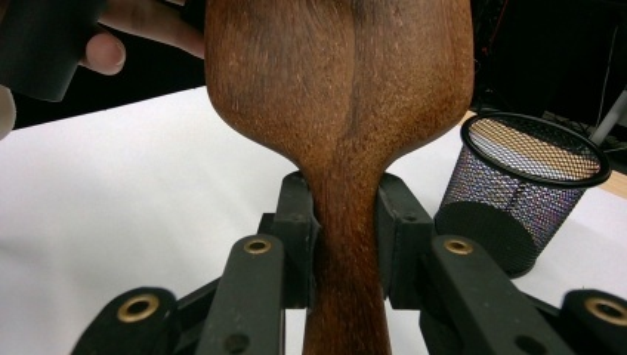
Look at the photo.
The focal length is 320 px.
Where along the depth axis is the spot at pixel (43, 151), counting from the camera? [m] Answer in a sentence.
Looking through the camera, the spot at pixel (43, 151) is about 0.352 m away.

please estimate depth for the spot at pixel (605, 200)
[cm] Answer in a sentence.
Measured from the camera, the spot at pixel (605, 200) is 31.9 cm away.

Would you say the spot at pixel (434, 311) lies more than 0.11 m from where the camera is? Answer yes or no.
no

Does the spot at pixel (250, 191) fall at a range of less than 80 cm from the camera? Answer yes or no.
yes

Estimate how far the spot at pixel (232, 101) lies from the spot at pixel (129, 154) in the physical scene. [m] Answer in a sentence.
The vector from the spot at pixel (129, 154) to the spot at pixel (232, 101) has a length of 0.324 m.

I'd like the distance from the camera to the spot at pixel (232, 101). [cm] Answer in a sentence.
The distance from the camera to the spot at pixel (232, 101) is 8.6 cm.

